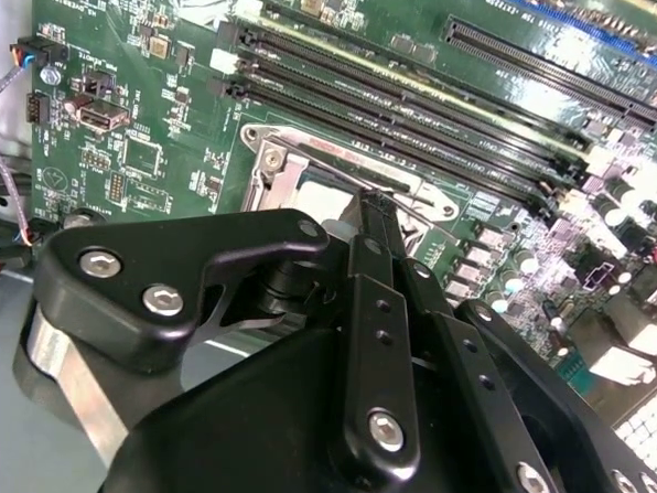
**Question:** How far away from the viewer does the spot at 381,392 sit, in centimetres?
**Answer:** Maybe 7.1 cm.

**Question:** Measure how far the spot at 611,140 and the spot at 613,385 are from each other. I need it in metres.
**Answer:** That's roughly 0.124 m.

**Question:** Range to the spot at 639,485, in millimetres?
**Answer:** Roughly 82 mm from the viewpoint.

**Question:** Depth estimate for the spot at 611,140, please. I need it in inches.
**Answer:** About 6.9 in from the camera.

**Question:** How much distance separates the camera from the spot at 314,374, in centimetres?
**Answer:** I'd say 7.9 cm.

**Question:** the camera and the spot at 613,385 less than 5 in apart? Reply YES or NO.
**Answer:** NO

